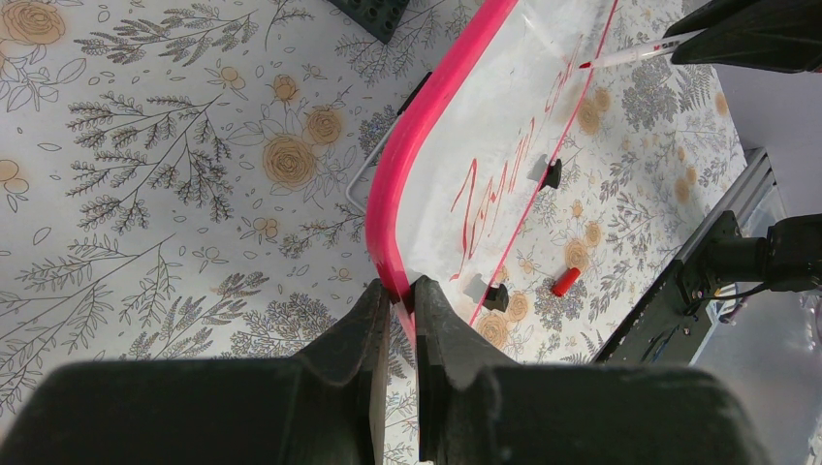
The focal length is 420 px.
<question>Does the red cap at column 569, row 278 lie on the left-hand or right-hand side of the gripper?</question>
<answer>Right</answer>
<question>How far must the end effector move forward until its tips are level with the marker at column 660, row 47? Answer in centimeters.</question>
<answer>18.2cm</answer>
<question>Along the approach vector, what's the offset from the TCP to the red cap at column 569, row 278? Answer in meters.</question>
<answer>0.171m</answer>
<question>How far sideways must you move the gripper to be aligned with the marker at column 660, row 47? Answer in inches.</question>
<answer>Right by 6.3in</answer>
